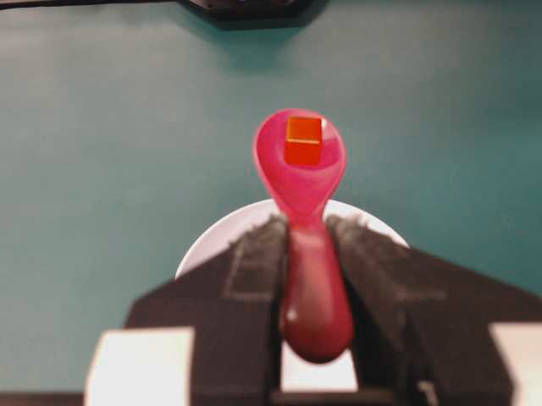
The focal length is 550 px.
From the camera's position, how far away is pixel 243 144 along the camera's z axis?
0.483 metres

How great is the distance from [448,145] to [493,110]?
69 millimetres

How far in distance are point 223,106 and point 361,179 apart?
148mm

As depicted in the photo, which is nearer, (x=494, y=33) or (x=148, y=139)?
(x=148, y=139)

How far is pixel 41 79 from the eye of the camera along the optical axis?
53.5cm

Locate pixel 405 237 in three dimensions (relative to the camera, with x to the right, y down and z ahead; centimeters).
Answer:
(10.6, 2.0, 42.4)

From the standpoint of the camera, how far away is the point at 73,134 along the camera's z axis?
0.489m

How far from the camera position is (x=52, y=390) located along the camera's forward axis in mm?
351

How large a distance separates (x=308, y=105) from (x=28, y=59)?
0.942 ft

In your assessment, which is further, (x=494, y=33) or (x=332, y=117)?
(x=494, y=33)

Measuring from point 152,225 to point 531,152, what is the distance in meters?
0.329

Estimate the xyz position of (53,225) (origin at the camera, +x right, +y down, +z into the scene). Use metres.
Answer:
(-0.167, 0.011, 0.428)

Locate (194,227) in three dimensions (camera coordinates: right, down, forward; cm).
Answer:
(-5.7, 1.2, 42.8)

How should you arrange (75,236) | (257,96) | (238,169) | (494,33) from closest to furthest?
1. (75,236)
2. (238,169)
3. (257,96)
4. (494,33)

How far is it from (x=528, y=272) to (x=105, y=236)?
0.318 m

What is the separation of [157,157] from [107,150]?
0.145 feet

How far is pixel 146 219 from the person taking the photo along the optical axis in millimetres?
433

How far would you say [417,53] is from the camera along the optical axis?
56.1 centimetres

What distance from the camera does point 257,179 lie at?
459mm

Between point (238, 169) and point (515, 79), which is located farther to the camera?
point (515, 79)

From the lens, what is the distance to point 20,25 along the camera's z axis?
0.589 meters

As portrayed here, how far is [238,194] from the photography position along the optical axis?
0.448 metres

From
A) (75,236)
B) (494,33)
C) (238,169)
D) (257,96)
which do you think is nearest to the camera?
(75,236)
